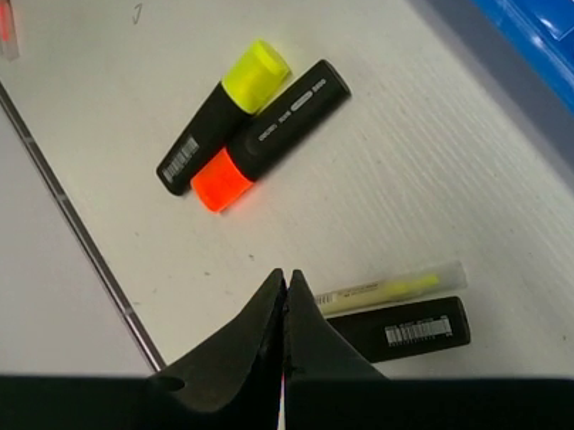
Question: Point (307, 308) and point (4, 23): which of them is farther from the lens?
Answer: Point (4, 23)

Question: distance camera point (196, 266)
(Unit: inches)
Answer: Approx. 13.6 in

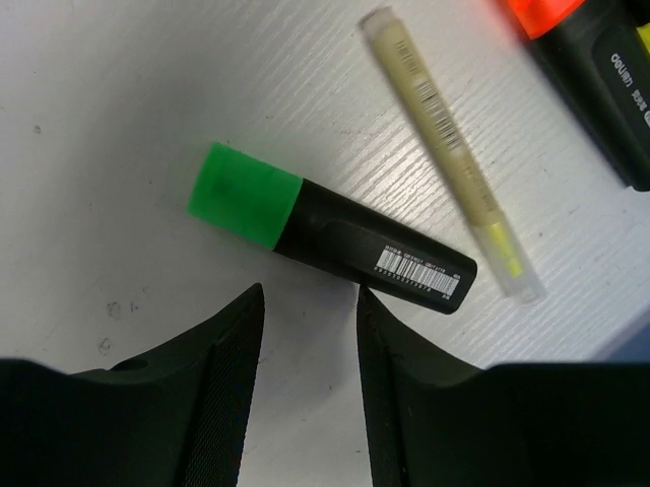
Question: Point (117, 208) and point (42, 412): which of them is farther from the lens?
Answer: Point (117, 208)

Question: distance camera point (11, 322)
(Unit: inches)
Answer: Approx. 5.9 in

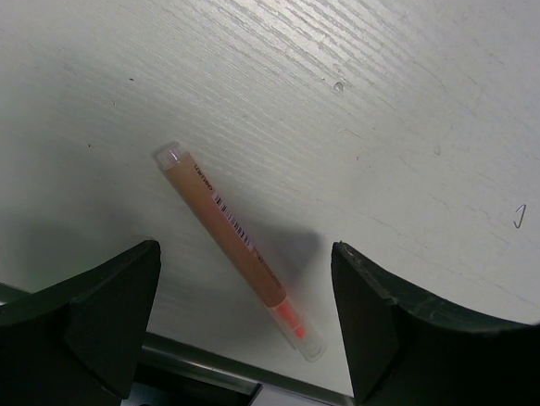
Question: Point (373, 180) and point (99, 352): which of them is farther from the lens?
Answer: Point (373, 180)

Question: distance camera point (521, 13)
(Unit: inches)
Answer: Approx. 5.7 in

